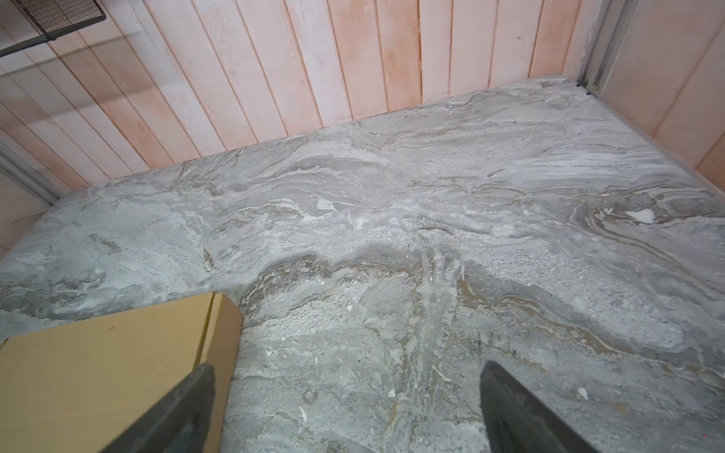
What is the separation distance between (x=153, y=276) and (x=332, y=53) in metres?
0.44

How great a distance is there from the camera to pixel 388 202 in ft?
1.26

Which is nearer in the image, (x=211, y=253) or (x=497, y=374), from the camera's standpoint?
(x=497, y=374)

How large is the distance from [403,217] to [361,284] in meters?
0.10

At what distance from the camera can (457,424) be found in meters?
0.22

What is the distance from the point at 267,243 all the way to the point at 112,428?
8.79 inches

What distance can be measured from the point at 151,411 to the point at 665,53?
2.007 ft

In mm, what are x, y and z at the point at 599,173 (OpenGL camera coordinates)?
(280, 60, -342)

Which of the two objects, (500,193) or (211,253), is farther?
(211,253)

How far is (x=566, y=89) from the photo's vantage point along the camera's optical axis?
0.46m

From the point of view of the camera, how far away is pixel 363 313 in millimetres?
289

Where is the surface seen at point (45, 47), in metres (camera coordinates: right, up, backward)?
(-0.556, 0.296, -0.439)

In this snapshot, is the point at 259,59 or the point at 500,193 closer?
the point at 500,193

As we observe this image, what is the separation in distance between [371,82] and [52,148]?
2.364ft

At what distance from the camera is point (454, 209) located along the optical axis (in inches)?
13.79

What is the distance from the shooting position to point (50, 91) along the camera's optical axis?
48.8 cm

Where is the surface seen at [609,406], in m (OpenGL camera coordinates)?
(0.177, -0.121, -0.211)

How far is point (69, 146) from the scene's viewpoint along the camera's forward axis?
56.6cm

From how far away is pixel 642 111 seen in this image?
1.414 feet

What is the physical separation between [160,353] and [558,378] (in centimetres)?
34.5

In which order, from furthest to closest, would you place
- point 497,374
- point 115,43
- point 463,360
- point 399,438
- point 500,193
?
point 115,43 → point 500,193 → point 463,360 → point 399,438 → point 497,374

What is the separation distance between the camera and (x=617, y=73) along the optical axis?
45.5 cm

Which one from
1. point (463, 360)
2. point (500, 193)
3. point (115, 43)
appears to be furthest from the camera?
point (115, 43)
